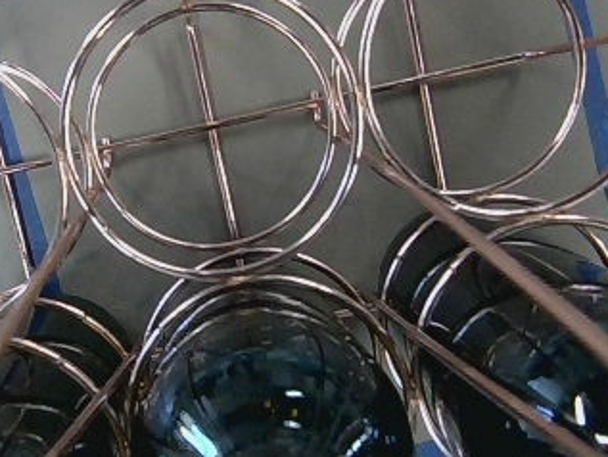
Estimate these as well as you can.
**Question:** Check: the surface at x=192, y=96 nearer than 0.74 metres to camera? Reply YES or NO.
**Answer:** YES.

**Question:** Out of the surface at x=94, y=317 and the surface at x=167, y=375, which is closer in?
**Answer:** surface at x=167, y=375

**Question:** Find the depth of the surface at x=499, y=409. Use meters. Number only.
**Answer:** 0.227

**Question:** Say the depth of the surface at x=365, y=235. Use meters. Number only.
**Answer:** 0.375

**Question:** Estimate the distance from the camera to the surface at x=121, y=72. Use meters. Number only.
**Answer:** 0.360

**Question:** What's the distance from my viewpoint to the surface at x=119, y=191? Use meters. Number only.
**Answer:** 0.365

